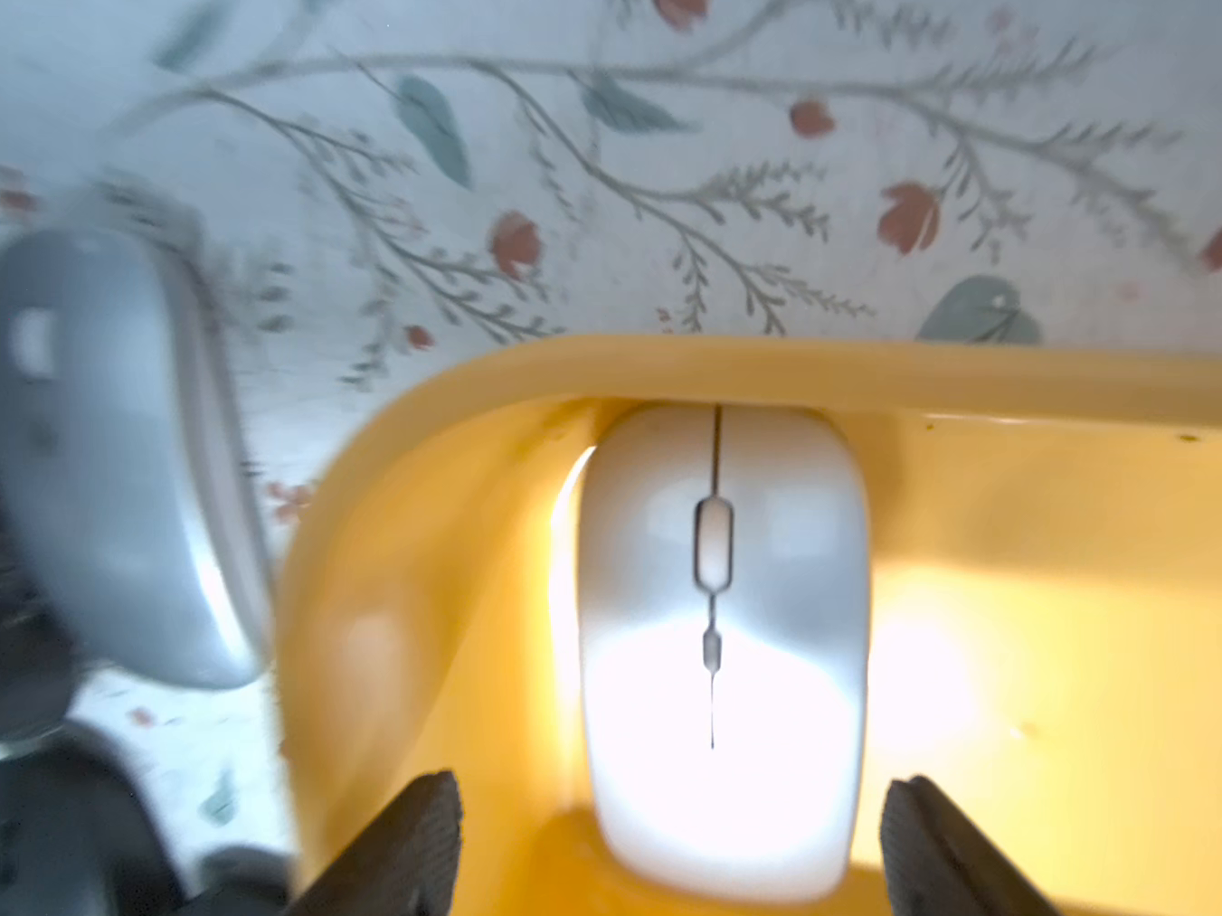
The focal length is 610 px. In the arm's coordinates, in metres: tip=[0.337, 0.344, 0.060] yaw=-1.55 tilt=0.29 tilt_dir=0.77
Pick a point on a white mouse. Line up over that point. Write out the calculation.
White mouse: pixel (724, 556)
Spot straight below the gripper: (703, 712)
Gap right in the picture ≈ 0.003 m
Gap up in the picture ≈ 0.029 m
Picture right, in the arm's axes = (cos(yaw), sin(yaw)) = (cos(-1.55), sin(-1.55)) = (0.021, -1.000)
Picture up, in the arm's axes = (-sin(yaw), cos(yaw)) = (1.000, 0.021)
Move = gap right * picture right + gap up * picture up = 0.003 * (0.021, -1.000) + 0.029 * (1.000, 0.021) = (0.029, -0.002) m
New position = tip + move = (0.337, 0.344) + (0.029, -0.002) = (0.366, 0.342) m
Length of the move = sqrt(0.029^2 + (-0.002)^2) = 0.029 m
Lined up to begin with (within 0.02 m)? 0.029 >= 0.02, so no
